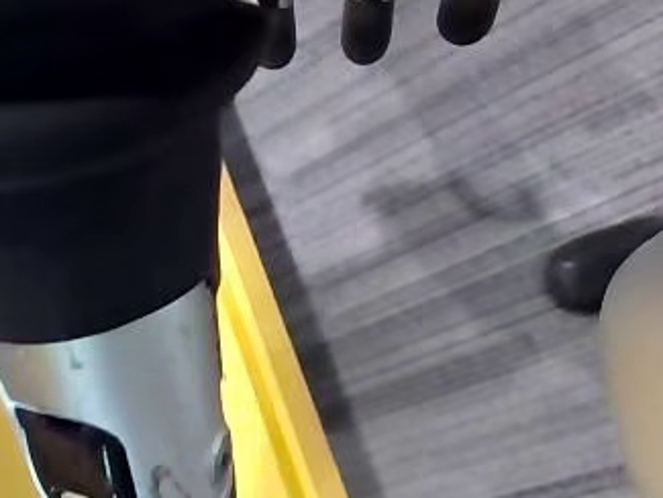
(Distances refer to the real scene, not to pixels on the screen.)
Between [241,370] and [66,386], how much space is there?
0.437 metres

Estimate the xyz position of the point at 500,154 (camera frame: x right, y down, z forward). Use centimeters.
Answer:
(16.3, -9.4, 61.0)

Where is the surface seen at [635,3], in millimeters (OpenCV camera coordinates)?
(274, -224, 568)

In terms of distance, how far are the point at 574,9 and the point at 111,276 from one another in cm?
62.8

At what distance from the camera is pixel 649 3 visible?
0.565 m

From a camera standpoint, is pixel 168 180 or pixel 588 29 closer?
pixel 168 180

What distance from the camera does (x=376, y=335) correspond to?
2.149 ft

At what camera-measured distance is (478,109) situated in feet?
2.025

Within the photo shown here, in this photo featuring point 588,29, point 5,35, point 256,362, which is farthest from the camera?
point 588,29

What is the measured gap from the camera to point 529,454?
608 millimetres

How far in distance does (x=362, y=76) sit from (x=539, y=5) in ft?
0.603

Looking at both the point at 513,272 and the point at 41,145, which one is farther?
the point at 513,272

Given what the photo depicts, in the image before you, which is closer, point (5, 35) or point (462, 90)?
point (5, 35)

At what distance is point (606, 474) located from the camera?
587mm

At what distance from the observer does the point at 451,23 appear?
0.197 metres

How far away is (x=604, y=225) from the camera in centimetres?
58.3

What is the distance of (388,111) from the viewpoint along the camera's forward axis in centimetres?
64.7

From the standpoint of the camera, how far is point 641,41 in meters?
0.568

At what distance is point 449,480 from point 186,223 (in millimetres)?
627

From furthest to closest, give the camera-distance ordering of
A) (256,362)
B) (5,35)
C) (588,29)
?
(588,29), (256,362), (5,35)

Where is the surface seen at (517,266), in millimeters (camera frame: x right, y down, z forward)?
(175, 14, 608)

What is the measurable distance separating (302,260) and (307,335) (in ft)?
0.269

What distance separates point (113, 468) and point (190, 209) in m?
0.029
